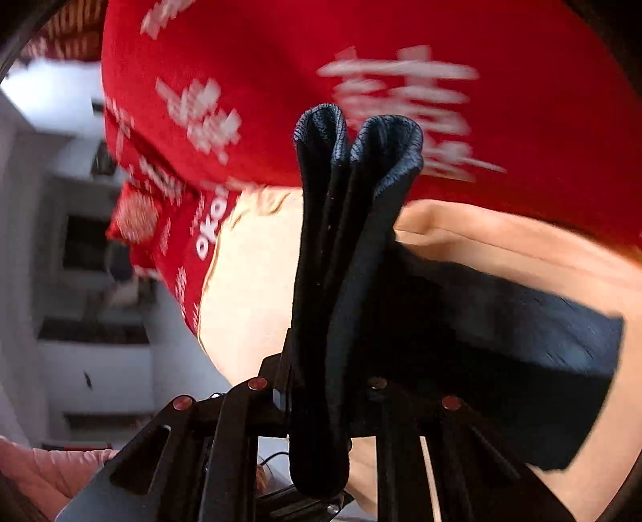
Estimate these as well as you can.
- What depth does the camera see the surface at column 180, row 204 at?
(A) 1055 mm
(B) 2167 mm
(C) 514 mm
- A
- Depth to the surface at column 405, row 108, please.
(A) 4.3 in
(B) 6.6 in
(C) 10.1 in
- B
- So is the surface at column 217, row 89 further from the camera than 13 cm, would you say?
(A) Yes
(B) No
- A
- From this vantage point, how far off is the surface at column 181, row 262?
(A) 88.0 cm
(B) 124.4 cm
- A
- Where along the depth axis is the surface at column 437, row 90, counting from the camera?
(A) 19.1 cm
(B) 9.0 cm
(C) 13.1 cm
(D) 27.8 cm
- C
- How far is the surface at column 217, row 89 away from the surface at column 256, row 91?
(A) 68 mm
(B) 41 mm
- A
